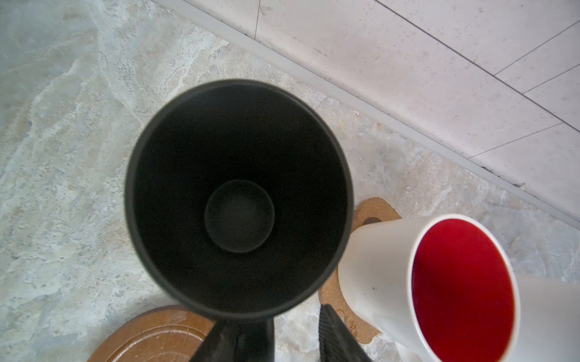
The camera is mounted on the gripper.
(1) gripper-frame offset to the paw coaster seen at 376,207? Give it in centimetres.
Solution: 10.3 cm right / 2.1 cm down / 12.1 cm forward
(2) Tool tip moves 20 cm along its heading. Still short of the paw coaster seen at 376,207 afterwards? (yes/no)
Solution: No
